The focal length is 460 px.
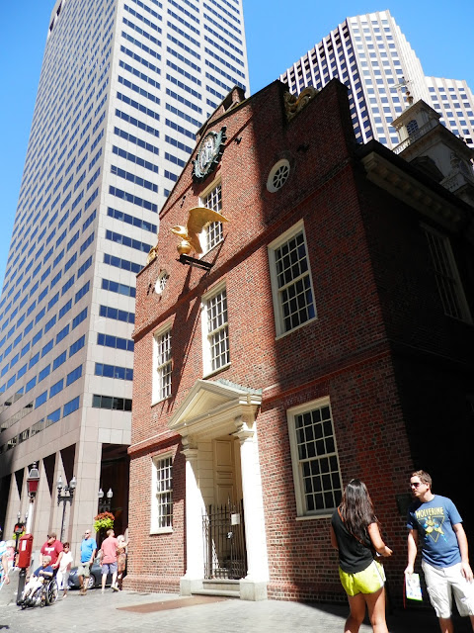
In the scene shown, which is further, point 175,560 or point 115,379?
point 115,379

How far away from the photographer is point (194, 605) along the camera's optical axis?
965 centimetres

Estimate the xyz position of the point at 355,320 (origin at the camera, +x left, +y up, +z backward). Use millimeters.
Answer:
(-2373, -89, -9328)

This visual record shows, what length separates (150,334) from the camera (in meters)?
16.9

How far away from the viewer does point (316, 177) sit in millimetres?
11047

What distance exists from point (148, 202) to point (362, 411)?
43.8 meters

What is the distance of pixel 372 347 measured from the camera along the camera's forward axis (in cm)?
873

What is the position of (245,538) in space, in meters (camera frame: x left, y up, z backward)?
(-0.19, -5.12, -10.72)

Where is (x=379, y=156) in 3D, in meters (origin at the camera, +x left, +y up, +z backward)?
(-3.22, 3.60, -10.46)

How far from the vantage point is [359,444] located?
856 centimetres

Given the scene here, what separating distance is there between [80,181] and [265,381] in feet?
154

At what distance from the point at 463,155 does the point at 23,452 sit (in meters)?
46.9

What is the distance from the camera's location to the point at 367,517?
4.36 meters

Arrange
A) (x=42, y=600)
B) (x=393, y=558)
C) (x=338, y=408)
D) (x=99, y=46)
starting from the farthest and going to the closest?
(x=99, y=46) → (x=42, y=600) → (x=338, y=408) → (x=393, y=558)

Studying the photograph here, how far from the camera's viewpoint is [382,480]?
8.02 meters

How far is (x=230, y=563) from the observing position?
1113 centimetres

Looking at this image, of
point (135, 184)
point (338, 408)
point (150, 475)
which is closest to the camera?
point (338, 408)

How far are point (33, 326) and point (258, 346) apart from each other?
4815 cm

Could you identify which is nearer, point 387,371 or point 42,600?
point 387,371

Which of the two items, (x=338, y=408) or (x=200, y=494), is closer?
(x=338, y=408)

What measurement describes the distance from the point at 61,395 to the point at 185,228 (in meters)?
30.2

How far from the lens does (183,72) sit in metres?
66.4

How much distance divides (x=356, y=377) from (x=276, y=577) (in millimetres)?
4536
